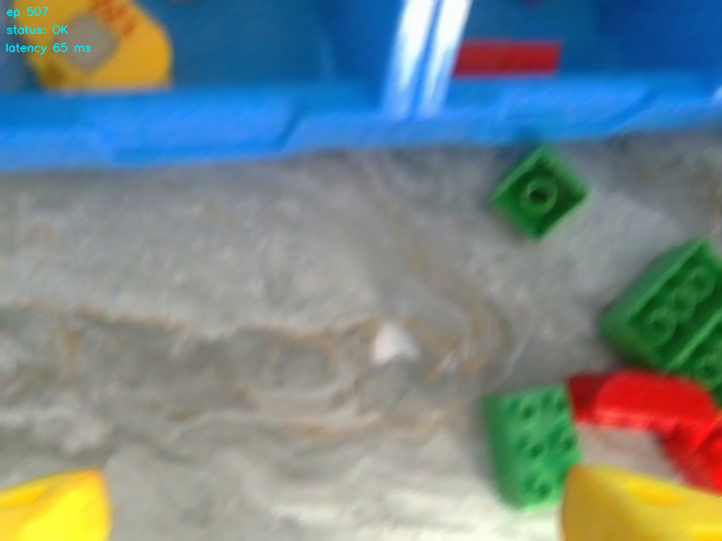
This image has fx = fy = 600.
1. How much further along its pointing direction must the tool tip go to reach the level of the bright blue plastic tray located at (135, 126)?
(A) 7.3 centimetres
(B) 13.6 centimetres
B
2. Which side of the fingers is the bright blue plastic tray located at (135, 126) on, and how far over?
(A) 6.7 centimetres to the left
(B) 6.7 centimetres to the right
A
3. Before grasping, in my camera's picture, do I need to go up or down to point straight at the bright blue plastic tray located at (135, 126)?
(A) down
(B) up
B
